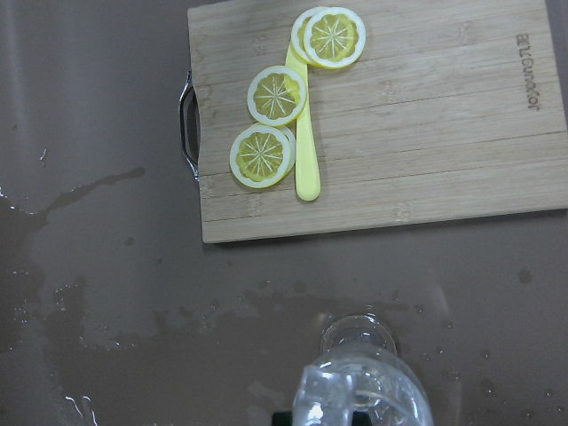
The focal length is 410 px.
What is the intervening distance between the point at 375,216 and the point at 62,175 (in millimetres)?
333

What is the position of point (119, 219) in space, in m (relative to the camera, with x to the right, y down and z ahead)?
(-0.172, 0.008, 0.426)

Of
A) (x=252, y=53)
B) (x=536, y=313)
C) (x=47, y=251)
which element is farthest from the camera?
(x=47, y=251)

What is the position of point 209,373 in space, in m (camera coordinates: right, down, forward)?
(-0.073, 0.156, 0.395)

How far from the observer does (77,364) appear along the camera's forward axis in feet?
1.37

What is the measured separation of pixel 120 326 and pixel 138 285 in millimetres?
45

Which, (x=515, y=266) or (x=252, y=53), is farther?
(x=252, y=53)

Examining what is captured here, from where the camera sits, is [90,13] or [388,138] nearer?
[388,138]

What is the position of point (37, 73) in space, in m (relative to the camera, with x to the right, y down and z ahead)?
(-0.278, -0.156, 0.459)

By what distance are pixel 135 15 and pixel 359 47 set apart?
24.9 centimetres

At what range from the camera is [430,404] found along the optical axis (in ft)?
1.18

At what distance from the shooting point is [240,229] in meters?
0.39

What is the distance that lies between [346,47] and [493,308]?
26.7cm

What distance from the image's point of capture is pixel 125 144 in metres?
0.43

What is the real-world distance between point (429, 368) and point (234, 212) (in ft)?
0.74

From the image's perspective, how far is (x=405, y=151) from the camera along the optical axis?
36.7 centimetres

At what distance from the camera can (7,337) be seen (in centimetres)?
43.6

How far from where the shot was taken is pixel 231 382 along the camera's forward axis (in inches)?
15.38

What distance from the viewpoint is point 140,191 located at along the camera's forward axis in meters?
0.42

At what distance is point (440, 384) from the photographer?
14.13 inches

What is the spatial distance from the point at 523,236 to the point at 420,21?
0.702 ft

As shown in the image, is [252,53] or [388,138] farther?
[252,53]

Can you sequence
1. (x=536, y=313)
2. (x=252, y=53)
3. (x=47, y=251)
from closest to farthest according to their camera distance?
1. (x=536, y=313)
2. (x=252, y=53)
3. (x=47, y=251)
